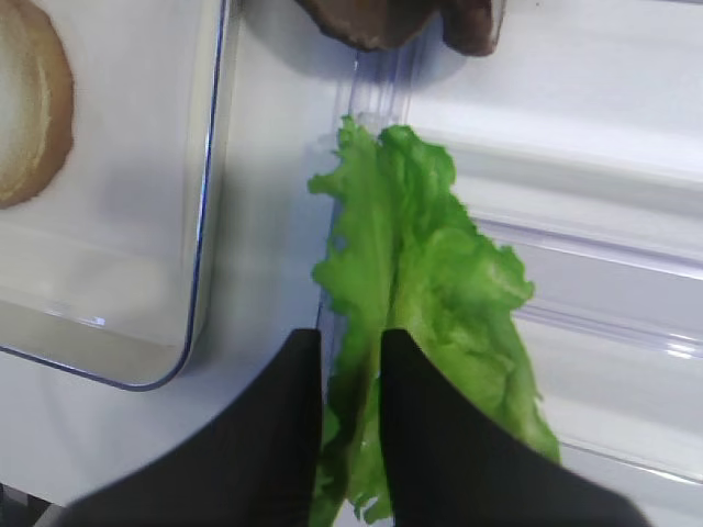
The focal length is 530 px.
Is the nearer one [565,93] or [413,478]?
[413,478]

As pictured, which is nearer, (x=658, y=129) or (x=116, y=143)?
(x=658, y=129)

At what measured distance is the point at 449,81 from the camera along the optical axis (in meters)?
0.192

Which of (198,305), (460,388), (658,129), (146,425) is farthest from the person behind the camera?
(146,425)

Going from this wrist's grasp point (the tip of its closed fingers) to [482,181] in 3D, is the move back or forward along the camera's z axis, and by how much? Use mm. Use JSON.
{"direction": "forward", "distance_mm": 72}

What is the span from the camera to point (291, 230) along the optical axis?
218mm

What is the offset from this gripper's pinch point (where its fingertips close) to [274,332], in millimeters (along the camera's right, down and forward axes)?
(-34, 11, 106)

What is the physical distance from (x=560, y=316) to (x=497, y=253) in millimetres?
110

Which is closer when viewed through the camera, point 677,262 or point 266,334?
point 677,262

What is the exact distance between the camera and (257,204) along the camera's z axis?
0.221 metres

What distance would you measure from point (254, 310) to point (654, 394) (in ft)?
0.512

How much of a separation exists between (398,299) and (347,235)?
0.106 ft

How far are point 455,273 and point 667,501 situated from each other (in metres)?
0.155

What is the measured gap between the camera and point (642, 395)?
0.193 metres

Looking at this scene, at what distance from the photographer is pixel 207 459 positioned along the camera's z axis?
0.223ft

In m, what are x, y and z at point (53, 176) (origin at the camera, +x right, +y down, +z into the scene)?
(-0.132, -0.031, 0.237)

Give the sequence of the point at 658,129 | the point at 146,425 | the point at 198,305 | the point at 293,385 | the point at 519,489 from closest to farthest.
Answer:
the point at 519,489
the point at 293,385
the point at 658,129
the point at 198,305
the point at 146,425

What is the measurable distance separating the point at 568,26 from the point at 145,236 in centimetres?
18.4

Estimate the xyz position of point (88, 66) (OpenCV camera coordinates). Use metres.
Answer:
(-0.111, -0.076, 0.226)

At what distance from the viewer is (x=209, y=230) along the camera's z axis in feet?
0.726

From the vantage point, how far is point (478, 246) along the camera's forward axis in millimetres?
104

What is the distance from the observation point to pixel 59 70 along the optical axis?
0.222 metres

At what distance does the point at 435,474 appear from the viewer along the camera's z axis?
6.5 cm

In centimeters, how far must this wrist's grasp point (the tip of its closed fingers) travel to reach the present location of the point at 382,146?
5.4

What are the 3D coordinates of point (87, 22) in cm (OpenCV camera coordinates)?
(-11.0, -9.3, 22.3)

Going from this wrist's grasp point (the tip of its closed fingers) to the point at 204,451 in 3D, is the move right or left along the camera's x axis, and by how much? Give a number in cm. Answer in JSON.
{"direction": "left", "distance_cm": 1.9}
